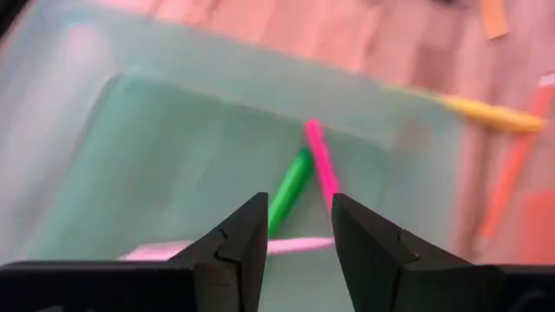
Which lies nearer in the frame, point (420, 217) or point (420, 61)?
point (420, 217)

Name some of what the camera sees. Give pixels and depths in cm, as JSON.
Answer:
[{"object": "green pen", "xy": [288, 190], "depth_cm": 20.4}, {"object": "magenta pink pen", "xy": [320, 163], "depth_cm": 21.3}]

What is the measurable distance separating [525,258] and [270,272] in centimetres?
19.8

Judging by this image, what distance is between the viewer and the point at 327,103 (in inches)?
9.09

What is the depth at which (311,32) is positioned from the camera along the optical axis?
0.247 metres

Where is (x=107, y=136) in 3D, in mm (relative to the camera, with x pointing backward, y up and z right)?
(-208, 16, -128)

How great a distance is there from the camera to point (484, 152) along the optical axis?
23.4 centimetres

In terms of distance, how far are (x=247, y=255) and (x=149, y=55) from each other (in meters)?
0.214

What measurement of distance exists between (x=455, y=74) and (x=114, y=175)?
0.970 ft

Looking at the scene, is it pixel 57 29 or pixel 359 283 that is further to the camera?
pixel 57 29

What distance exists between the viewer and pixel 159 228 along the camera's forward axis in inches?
7.70

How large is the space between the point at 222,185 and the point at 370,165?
0.380 ft

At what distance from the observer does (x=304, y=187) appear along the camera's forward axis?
0.696 ft

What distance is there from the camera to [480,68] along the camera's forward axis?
10.05 inches

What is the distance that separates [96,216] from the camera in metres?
0.193

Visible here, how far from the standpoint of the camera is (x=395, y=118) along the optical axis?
23.4 cm

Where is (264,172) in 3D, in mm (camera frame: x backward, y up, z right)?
(-212, -11, -12)

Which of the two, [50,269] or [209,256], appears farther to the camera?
[209,256]
